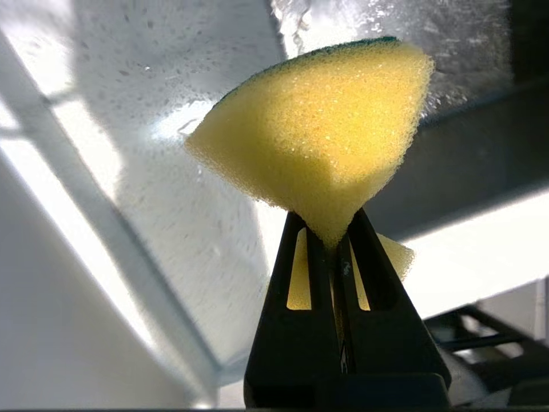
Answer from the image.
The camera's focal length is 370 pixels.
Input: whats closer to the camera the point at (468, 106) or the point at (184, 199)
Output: point at (184, 199)
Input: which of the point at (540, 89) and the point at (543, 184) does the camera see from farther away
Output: point at (540, 89)
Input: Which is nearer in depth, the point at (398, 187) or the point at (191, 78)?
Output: point at (191, 78)
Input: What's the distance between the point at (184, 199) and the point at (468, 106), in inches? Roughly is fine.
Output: 16
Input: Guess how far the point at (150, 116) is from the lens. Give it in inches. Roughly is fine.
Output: 10
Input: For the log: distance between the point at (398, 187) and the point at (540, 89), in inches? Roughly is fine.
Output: 11
